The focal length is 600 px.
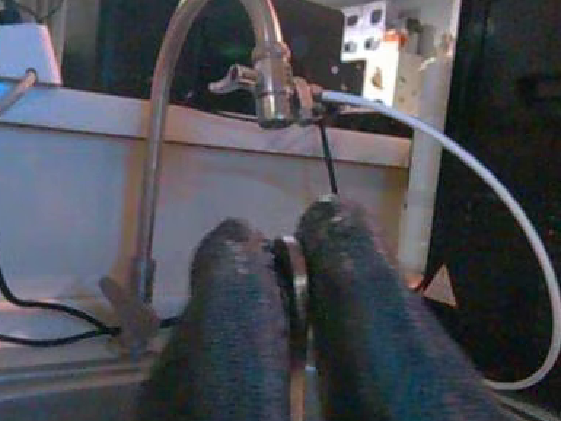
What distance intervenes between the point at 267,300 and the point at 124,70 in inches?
23.76

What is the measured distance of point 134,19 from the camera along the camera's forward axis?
62.9 centimetres

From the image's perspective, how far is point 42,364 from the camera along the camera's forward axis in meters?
0.478

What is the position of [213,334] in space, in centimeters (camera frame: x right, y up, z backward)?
(-0.8, -1.4, -6.8)

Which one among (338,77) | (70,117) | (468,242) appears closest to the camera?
(70,117)

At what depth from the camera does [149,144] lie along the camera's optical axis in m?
0.513

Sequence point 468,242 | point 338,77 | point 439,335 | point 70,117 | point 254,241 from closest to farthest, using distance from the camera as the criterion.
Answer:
1. point 439,335
2. point 254,241
3. point 70,117
4. point 468,242
5. point 338,77

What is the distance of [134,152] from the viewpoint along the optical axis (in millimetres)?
558

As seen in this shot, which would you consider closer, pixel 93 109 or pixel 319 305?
pixel 319 305

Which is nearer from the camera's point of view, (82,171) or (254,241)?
(254,241)

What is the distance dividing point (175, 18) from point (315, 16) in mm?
266

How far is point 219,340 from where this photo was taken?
0.067 m

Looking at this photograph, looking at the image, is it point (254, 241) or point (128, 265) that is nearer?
point (254, 241)

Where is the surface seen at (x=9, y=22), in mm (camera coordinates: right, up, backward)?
(-217, 150, -454)

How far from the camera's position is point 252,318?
71 millimetres

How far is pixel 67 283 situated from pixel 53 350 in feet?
0.205

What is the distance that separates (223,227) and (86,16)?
2.075 ft

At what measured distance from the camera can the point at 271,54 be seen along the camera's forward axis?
1.246ft

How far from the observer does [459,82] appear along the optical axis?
1.974 feet

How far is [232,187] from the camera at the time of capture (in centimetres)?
62.7

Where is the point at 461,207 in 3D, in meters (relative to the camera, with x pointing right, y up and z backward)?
(0.182, 0.002, -0.610)

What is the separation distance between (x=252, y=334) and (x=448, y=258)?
0.582m

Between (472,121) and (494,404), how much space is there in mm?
562
